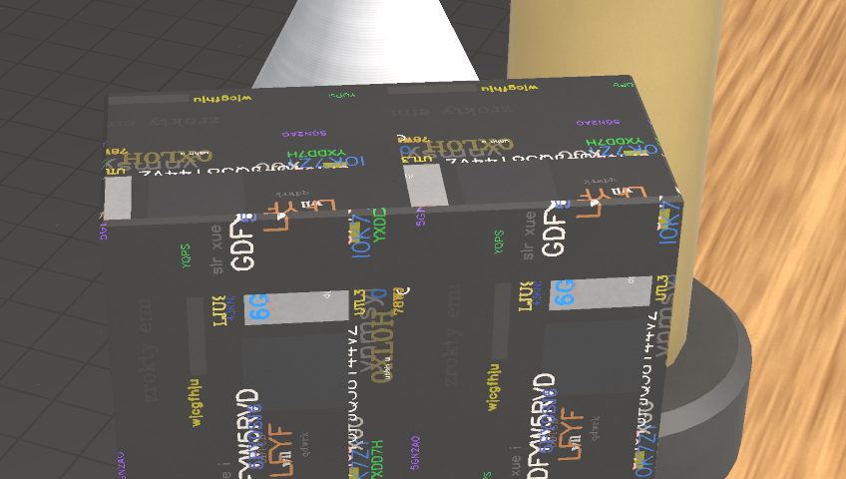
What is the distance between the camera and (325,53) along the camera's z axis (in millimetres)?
394

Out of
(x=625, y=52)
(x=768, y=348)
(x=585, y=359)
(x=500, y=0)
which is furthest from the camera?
(x=500, y=0)

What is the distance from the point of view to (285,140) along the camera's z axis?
0.347 metres

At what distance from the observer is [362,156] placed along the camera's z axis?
343 millimetres

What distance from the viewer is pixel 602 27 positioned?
456 mm

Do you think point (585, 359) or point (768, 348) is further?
point (768, 348)

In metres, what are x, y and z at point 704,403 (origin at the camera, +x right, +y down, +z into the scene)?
(0.071, 0.041, 0.507)

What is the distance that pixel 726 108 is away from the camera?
704mm

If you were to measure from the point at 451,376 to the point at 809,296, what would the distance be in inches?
11.10

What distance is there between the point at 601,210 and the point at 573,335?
2.6 centimetres

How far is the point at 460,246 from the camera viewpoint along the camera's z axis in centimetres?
33.4

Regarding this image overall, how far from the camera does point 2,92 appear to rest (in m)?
2.073

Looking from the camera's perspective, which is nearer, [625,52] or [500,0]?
[625,52]

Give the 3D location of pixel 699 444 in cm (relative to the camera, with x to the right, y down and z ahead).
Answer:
(7.0, 5.2, 50.9)

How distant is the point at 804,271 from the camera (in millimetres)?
619

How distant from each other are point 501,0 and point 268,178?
195.9cm

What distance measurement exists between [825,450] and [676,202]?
23.1 cm

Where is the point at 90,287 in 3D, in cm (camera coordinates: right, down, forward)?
(-29.5, 4.3, 178.1)

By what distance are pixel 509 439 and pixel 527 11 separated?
0.141 m

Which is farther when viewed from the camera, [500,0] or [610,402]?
[500,0]

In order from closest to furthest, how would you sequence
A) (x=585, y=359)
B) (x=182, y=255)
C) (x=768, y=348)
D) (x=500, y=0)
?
(x=182, y=255) < (x=585, y=359) < (x=768, y=348) < (x=500, y=0)

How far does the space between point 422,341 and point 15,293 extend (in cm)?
147.1

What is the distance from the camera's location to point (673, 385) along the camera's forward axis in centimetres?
51.1
